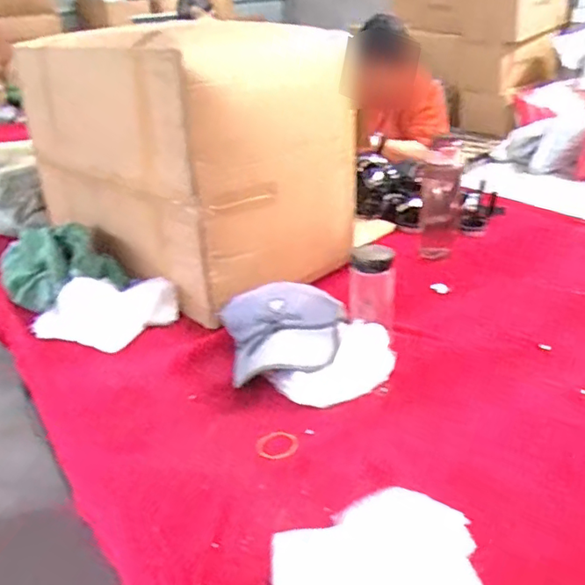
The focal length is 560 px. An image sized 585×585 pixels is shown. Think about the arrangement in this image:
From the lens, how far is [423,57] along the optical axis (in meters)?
2.051

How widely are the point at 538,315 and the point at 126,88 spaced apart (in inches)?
32.16

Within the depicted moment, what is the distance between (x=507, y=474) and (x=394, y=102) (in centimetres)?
172.5

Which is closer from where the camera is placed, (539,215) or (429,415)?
(429,415)

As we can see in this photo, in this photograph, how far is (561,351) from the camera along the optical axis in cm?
90.5

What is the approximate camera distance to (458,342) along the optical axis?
0.946 meters

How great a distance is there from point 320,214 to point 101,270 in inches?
17.37

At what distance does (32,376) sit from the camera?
105.2 cm

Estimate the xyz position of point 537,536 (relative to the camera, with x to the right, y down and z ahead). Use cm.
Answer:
(26.3, 26.2, 60.6)

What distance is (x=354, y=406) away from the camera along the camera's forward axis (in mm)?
803

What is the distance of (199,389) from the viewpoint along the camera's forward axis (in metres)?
0.863

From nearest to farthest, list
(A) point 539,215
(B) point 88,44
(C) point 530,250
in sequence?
(B) point 88,44, (C) point 530,250, (A) point 539,215

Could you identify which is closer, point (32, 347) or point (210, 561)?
point (210, 561)

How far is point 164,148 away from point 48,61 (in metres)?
0.366

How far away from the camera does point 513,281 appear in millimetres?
1168

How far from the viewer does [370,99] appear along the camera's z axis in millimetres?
2080

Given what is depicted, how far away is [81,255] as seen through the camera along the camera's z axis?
106.9 cm

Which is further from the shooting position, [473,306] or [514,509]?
[473,306]

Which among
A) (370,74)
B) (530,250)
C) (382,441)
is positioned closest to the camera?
(382,441)

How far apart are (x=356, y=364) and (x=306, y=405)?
0.329 feet

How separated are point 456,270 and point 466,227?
0.681 ft

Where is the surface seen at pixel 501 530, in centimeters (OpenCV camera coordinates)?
(22.9, 26.0, 61.6)

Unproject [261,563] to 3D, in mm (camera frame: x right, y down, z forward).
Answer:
(-33, 283, 590)
